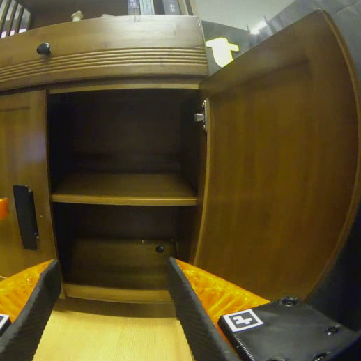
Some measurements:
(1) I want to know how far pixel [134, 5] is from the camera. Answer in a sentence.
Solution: From where the picture was taken, pixel [134, 5] is about 40.3 centimetres away.
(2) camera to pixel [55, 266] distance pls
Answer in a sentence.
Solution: From the viewpoint of this photo, pixel [55, 266] is 12.6 centimetres away.
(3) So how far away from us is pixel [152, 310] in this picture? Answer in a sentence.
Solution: The camera is separated from pixel [152, 310] by 52.7 centimetres.
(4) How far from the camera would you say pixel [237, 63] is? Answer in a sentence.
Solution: Pixel [237, 63] sits 22.1 centimetres from the camera.
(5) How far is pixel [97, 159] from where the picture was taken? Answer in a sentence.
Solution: From the lens, pixel [97, 159] is about 65.4 centimetres away.
